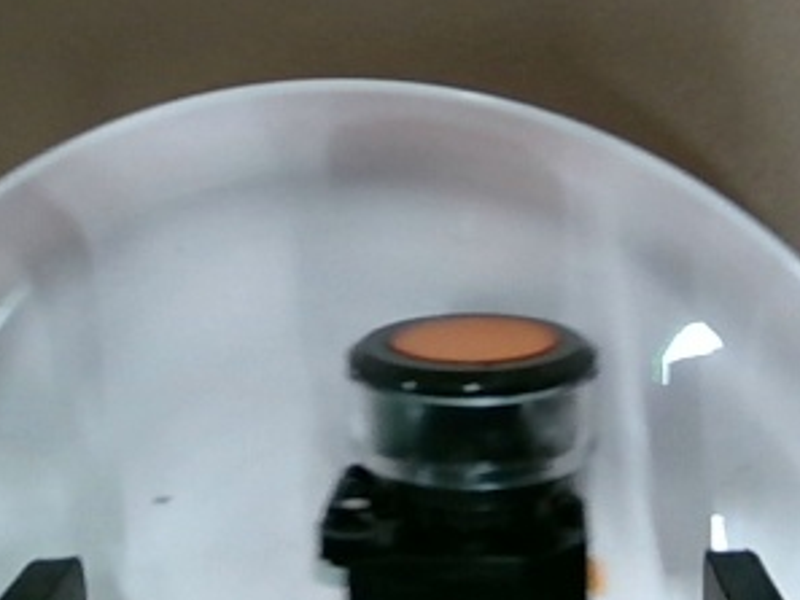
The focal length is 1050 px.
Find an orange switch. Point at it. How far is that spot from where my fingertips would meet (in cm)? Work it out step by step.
Where the fingertips would meet: at (395, 571), depth ≈ 16.4 cm
Orange switch: at (467, 552), depth ≈ 13.5 cm
Forward = object depth − fingertip depth = 13.5 − 16.4 = -2.9 cm
Right of the fingertips ≈ 1.1 cm
Down from the fingertips ≈ -1.3 cm
Distance = √(forward² + right² + down²) = √((-2.9)² + 1.1² + (-1.3)²) = 3.4 cm
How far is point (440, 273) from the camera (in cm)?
15.8
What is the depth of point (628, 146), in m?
0.144
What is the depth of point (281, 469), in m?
0.165
